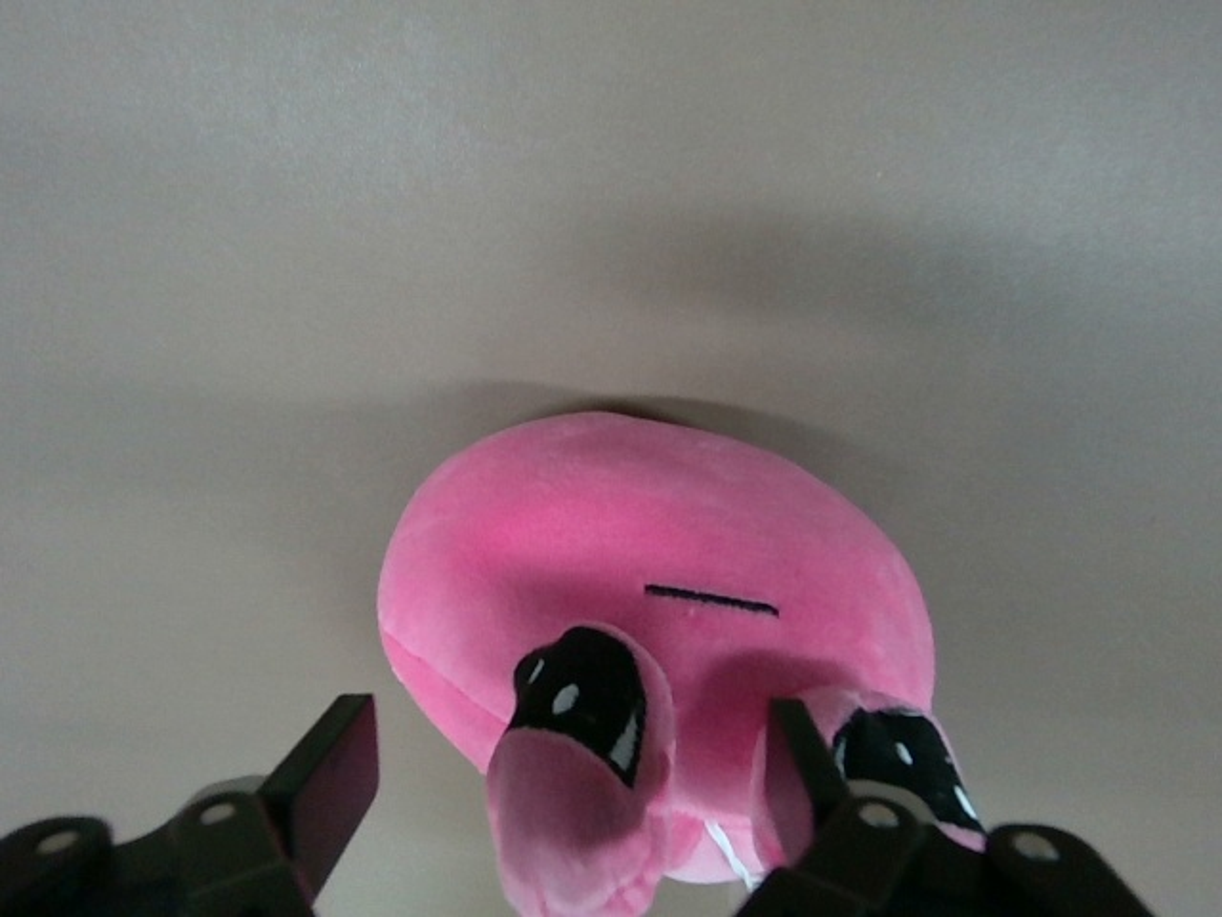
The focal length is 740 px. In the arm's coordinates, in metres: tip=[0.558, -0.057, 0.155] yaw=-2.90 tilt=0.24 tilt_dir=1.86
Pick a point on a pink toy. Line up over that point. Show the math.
Pink toy: pixel (608, 583)
Where the gripper would land: (570, 746)
Gap right in the picture: about 0.009 m
Gap up in the picture: about 0.020 m
Picture right, in the arm's axes = (cos(yaw), sin(yaw)) = (cos(-2.90), sin(-2.90)) = (-0.971, -0.239)
Picture up, in the arm's axes = (-sin(yaw), cos(yaw)) = (0.239, -0.971)
Move = gap right * picture right + gap up * picture up = 0.009 * (-0.971, -0.239) + 0.020 * (0.239, -0.971) = (-0.004, -0.022) m
Target = tip + move = (0.558, -0.057) + (-0.004, -0.022) = (0.554, -0.079) m
Length of the move = sqrt((-0.004)^2 + (-0.022)^2) = 0.022 m
Lined up to begin with (within 0.02 m)? 0.022 >= 0.02, so no
